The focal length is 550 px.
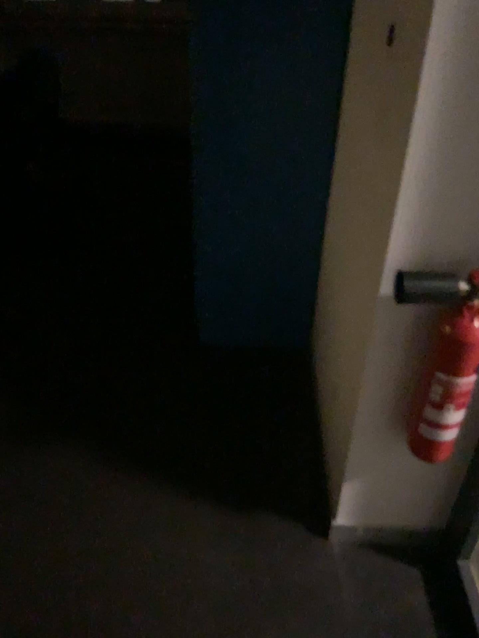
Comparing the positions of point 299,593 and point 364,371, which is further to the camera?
point 299,593

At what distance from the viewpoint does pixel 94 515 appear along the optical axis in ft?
5.40

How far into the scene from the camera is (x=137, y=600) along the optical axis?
1.44 metres

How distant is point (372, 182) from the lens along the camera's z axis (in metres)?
1.27

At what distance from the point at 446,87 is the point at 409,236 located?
0.92 feet

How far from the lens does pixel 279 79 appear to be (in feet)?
5.89

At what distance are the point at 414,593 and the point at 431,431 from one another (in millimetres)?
550

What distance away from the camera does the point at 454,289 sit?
106 cm

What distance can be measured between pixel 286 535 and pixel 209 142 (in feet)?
4.33

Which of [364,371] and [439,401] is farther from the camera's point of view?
[364,371]

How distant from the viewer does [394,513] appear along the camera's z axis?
155 cm

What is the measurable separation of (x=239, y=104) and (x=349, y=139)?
0.44 metres

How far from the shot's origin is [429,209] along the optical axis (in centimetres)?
105

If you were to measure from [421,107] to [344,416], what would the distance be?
0.89 metres

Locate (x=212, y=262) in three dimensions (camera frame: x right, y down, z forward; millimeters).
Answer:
(-106, -202, 2184)

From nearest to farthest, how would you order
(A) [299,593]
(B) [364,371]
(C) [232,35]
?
1. (B) [364,371]
2. (A) [299,593]
3. (C) [232,35]

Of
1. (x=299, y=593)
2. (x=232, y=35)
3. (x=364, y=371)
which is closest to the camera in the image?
(x=364, y=371)

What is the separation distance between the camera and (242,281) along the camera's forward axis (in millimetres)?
2229

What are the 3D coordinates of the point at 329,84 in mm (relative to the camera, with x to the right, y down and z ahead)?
(299, -750, 1797)

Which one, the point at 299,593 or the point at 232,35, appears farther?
the point at 232,35

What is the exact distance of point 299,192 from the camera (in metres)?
2.01

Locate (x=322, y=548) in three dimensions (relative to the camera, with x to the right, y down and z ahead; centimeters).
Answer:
(24, 68, 158)

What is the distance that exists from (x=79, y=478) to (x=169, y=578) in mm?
467
